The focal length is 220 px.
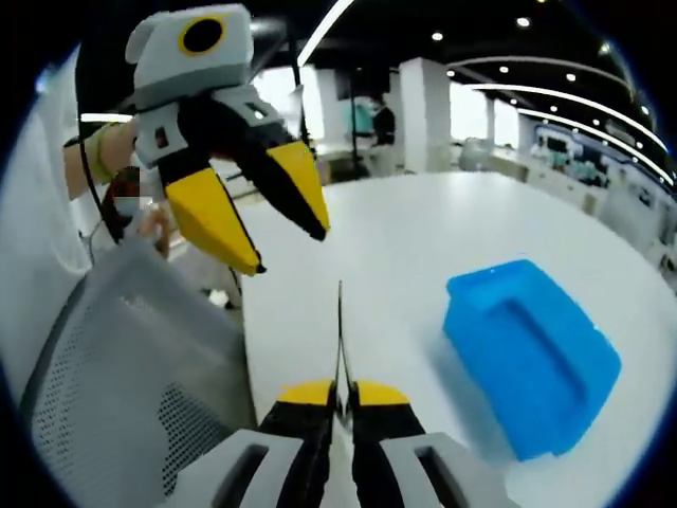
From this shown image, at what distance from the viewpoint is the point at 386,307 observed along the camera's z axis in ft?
0.757

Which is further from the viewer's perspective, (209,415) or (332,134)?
(332,134)

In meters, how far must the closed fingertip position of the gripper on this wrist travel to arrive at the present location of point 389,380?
0.057

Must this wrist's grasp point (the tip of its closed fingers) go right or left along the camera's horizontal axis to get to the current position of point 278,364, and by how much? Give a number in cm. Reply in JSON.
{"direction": "left", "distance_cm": 6.0}

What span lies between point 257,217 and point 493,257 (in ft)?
1.633

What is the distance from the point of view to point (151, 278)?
146mm

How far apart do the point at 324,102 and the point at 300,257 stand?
4.235m

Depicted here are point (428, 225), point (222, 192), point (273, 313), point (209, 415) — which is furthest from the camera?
point (428, 225)

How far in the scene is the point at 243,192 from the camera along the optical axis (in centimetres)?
372.8

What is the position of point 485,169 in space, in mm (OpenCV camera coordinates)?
(1577, -1112, 1924)

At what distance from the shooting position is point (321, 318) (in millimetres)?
227

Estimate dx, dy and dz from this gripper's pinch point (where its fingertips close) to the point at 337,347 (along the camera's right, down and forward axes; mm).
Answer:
(-7, 8, 70)

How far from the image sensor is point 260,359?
0.188 m

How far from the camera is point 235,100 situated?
0.311 feet

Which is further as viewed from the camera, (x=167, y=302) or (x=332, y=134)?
(x=332, y=134)

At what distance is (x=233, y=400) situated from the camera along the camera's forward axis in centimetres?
16.5

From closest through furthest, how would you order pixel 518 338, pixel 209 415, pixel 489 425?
1. pixel 489 425
2. pixel 209 415
3. pixel 518 338

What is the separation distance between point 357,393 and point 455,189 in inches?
26.33

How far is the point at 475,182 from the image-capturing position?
675mm

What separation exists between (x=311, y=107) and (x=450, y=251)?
4199mm

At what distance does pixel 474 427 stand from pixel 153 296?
0.280 metres

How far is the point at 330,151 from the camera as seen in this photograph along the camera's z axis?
1906mm

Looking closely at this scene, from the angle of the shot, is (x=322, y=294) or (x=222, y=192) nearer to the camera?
(x=222, y=192)

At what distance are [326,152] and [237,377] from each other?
6.732ft

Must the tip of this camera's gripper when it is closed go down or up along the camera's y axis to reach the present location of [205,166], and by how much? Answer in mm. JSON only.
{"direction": "up", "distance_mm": 103}

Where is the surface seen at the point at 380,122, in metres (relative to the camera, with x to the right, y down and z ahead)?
(0.385, -1.485, 1.867)

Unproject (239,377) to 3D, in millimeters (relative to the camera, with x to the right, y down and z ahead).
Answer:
(-101, 106, 189)
